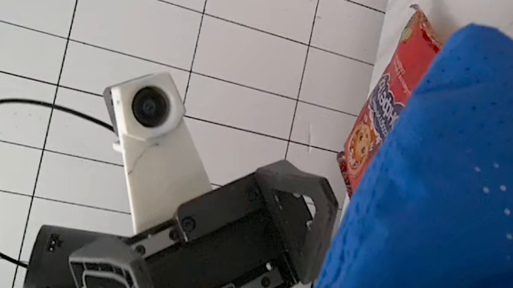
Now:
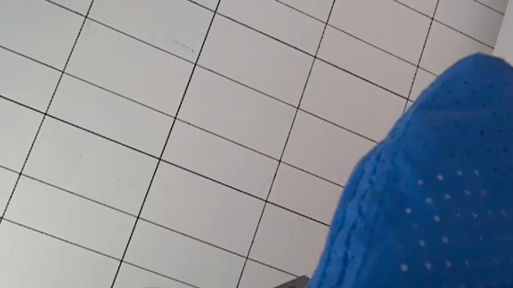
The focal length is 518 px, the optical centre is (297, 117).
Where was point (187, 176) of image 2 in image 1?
[90, 100]
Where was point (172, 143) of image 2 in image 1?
[68, 67]
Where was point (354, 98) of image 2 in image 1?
out of view
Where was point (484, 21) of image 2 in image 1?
out of view
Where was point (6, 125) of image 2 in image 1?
out of view
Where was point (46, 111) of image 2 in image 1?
out of view
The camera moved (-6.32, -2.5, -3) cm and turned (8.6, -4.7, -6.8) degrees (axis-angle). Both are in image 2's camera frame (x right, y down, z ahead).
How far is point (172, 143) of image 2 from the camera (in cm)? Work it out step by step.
Match in image 1: (68, 67)
Lens distortion: small
Corrected for the turn = (68, 67) rotated by (-8.6, 4.7, 6.8) degrees = (121, 122)
Shift in x = 121 - 172 = -51 px
Pixels from centre = 121 - 297 = -176 px
Depth = (focal length * move right - pixels from centre * move ahead) / shift = (518 * (-6.32) - (-176) * (-3)) / (-51) = (-3273.76 - 528) / (-51) = -3801.76 / (-51) = 74.5 cm
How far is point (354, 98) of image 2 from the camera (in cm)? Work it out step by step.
Match in image 1: out of view, so can't triangulate
Estimated depth: about 82.0 cm
